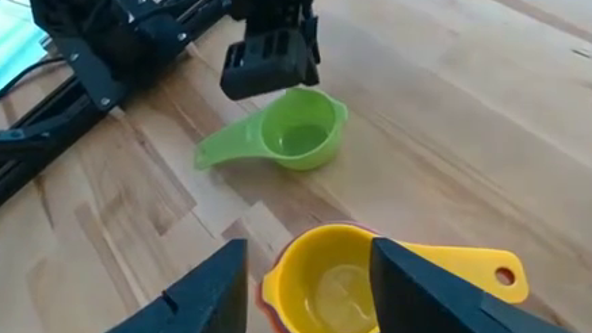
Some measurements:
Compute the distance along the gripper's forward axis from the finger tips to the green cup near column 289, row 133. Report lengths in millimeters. 277
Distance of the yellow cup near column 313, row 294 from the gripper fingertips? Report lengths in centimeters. 18.0
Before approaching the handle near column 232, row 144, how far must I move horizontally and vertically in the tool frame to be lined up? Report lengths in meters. left by 0.046, down by 0.044
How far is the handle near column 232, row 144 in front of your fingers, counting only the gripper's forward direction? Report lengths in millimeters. 260
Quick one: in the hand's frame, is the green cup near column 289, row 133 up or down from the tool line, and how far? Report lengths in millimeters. down by 39
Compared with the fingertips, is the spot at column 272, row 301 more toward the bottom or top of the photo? bottom
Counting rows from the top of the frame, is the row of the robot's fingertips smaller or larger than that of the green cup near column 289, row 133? larger
